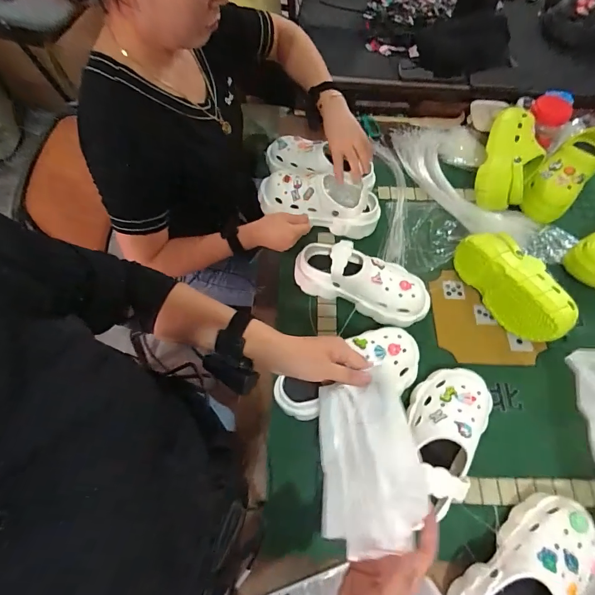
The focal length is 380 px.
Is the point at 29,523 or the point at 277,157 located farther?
the point at 277,157

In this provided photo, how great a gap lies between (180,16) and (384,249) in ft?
1.815

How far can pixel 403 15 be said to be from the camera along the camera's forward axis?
1048 millimetres

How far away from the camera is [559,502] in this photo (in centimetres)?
57.6

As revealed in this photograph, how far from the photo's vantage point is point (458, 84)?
0.975m

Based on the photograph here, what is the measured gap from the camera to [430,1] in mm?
1073

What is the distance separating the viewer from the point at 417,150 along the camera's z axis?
0.977 meters

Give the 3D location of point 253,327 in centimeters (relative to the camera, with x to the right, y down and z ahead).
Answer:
(-5.1, 3.5, 44.4)

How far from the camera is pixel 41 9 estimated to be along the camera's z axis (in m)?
1.535

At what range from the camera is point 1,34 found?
151.8 cm

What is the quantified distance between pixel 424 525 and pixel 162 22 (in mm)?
707

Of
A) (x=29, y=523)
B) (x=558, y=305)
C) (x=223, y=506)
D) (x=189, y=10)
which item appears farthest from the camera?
(x=558, y=305)

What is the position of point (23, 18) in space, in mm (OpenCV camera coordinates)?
(-1109, -1129, 1542)

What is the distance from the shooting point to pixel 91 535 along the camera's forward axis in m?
0.355

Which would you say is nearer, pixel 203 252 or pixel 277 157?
pixel 203 252

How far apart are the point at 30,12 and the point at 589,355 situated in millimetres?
2192

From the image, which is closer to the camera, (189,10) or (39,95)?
(189,10)

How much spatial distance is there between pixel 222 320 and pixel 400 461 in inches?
9.62

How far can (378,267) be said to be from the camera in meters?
0.731

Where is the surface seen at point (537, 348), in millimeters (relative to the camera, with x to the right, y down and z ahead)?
(472, 100, 747)

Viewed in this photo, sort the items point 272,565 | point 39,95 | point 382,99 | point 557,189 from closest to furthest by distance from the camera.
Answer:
point 272,565 → point 557,189 → point 382,99 → point 39,95

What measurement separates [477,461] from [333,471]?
0.369 metres

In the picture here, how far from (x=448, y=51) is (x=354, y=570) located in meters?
1.189
